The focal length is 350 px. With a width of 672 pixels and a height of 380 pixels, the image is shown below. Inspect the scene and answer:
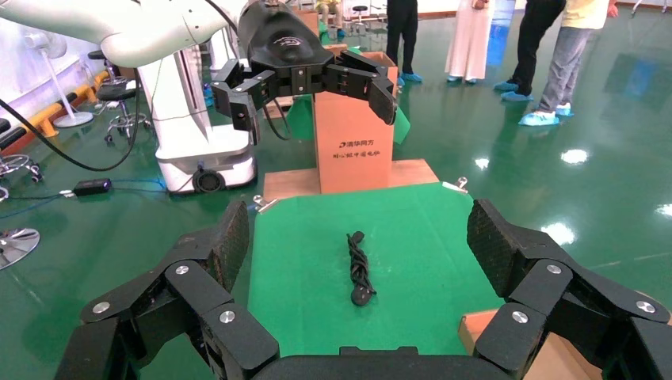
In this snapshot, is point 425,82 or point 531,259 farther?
point 425,82

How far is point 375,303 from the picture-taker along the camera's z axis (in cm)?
67.0

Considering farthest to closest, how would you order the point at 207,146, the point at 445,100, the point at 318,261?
the point at 445,100 → the point at 207,146 → the point at 318,261

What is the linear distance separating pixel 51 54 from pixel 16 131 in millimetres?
904

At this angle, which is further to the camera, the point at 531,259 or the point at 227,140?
the point at 227,140

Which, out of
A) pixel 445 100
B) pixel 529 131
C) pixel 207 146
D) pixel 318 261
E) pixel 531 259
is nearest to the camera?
pixel 531 259

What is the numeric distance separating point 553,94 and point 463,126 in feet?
2.28

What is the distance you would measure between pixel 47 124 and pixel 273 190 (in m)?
2.48

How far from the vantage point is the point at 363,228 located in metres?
0.86

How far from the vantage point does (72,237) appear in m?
1.85

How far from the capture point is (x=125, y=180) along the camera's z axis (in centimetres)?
232.3

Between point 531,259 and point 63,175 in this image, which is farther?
point 63,175

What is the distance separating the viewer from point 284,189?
6.706 ft

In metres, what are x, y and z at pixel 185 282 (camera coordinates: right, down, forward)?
(-0.042, 0.024, 0.094)

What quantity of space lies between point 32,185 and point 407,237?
264.9cm

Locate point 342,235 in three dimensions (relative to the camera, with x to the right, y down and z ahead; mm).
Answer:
(11, 101, 839)

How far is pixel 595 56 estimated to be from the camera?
169.64 inches

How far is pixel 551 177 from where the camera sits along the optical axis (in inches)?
83.76

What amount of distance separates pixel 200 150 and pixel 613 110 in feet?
10.89

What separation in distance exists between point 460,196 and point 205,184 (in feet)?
5.28

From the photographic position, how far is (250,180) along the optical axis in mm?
2232

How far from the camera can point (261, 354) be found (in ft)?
0.24

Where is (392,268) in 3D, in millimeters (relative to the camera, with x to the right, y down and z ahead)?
(117, 162, 745)
